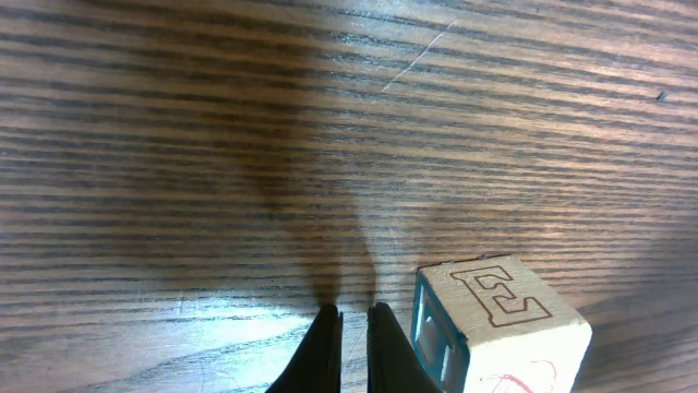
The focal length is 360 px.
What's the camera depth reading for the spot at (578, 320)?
around 7.9 centimeters
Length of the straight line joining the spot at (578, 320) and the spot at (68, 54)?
around 11.6 centimeters
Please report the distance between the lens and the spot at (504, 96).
around 8.3 centimeters
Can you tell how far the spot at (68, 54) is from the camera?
around 6.2 centimeters
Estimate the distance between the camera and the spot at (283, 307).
around 9.6 centimeters
